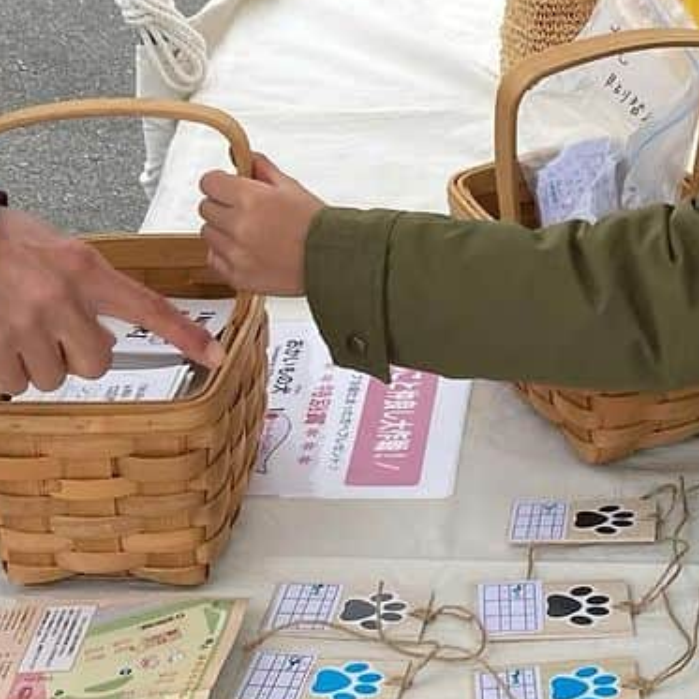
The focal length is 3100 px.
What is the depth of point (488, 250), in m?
1.82
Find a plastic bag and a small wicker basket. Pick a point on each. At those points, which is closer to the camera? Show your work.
Plastic bag: pixel (624, 94), depth ≈ 201.8 cm
Small wicker basket: pixel (137, 446), depth ≈ 175.7 cm
Compare the depths: 175.7 < 201.8
Answer: small wicker basket
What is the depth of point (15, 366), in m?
1.78
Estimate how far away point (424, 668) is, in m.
1.76
